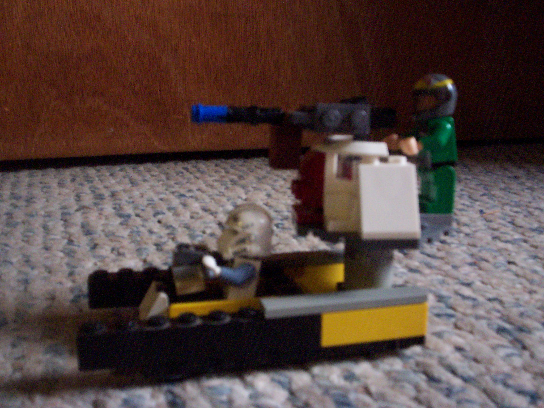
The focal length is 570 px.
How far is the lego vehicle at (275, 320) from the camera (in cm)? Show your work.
Endpoints: (78, 329), (426, 295)
Actual size ≈ 10.9 cm
Size in pixels = sqrt((426 - 78)^2 + (329 - 295)^2) = 350 px
Depth = focal length * actual size / size in pixels = 570 * 10.9 / 350 = 17.8 cm
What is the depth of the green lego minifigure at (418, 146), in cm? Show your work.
Endpoints: (430, 73), (429, 214)
Actual size ≈ 4.4 cm
Size in pixels = sqrt((430 - 429)^2 + (214 - 73)^2) = 141 px
Depth = focal length * actual size / size in pixels = 570 * 4.4 / 141 = 17.8 cm
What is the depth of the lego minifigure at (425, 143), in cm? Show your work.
Endpoints: (427, 74), (427, 213)
Actual size ≈ 4.3 cm
Size in pixels = 213 - 74 = 139 px
Depth = focal length * actual size / size in pixels = 570 * 4.3 / 139 = 17.6 cm
